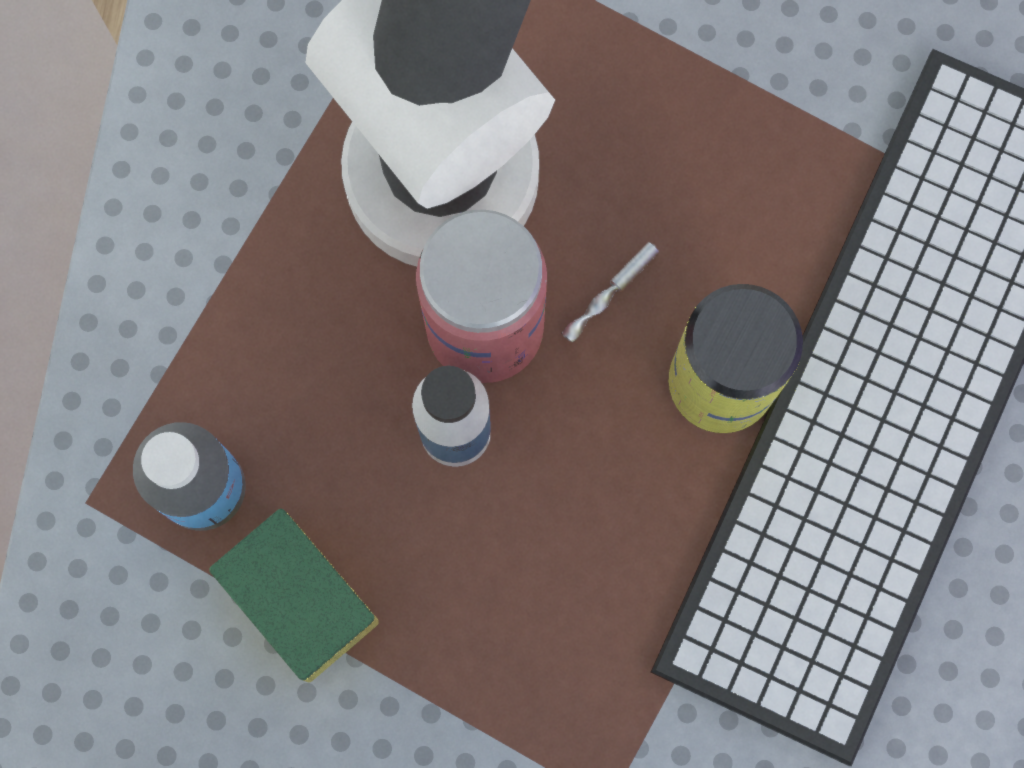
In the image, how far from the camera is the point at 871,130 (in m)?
1.197

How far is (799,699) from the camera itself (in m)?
1.111

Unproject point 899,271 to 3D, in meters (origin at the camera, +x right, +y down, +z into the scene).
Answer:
(0.240, -0.070, 1.161)

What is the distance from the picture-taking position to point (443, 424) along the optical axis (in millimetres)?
1049

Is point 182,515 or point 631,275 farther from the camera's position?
point 631,275

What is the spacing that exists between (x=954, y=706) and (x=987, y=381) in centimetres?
19.8

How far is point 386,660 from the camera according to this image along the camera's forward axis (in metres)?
1.133

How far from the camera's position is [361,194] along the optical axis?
115.3 cm

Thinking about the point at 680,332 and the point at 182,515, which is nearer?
the point at 182,515

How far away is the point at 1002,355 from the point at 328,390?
41.6 cm

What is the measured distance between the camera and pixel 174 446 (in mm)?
1042

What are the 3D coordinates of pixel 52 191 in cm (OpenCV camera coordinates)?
(-45.2, -18.9, 184.7)

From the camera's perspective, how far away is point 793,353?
3.426 feet

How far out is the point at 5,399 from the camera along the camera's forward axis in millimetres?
1804

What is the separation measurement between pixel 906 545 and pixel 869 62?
31.4 cm

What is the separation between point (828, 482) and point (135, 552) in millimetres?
424
